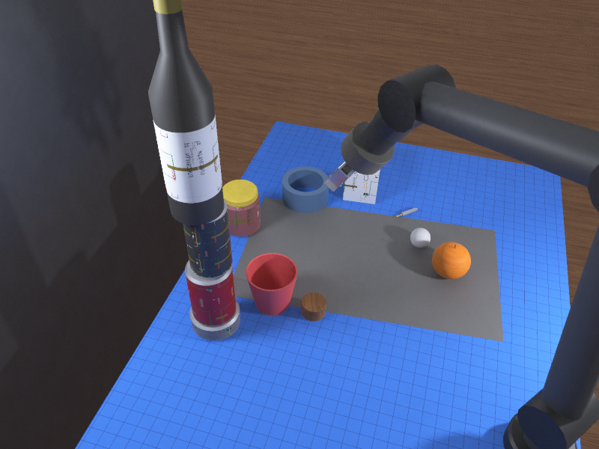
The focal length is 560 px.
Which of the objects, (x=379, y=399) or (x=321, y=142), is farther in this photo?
(x=321, y=142)

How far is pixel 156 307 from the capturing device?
62.31 inches

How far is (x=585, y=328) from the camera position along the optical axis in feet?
2.031

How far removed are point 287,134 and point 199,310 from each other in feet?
2.113

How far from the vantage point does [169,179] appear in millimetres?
726

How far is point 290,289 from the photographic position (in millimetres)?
948

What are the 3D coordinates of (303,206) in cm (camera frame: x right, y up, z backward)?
(0.9, 3.9, -118.0)

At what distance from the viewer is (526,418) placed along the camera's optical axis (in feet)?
2.441

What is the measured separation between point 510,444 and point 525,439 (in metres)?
0.022

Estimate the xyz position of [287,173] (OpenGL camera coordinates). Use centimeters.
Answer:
(-2.7, 11.0, -121.4)

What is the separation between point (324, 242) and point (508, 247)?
37.1 cm

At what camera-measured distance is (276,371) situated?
90.7cm

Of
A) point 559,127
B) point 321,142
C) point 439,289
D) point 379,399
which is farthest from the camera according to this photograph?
point 321,142

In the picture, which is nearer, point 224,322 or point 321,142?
point 224,322

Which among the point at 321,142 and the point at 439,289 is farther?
the point at 321,142

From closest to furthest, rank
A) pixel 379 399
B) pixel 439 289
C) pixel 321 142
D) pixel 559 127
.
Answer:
pixel 559 127 < pixel 379 399 < pixel 439 289 < pixel 321 142

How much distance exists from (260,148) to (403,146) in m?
0.353

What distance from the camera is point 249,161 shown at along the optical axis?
2.750 metres

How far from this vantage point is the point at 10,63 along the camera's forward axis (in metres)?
0.872

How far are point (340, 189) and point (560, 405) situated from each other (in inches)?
26.56

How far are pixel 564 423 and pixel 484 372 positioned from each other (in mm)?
211

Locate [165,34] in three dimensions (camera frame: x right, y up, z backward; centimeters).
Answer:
(-14.6, 20.7, -60.9)

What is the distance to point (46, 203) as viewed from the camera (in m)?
1.023
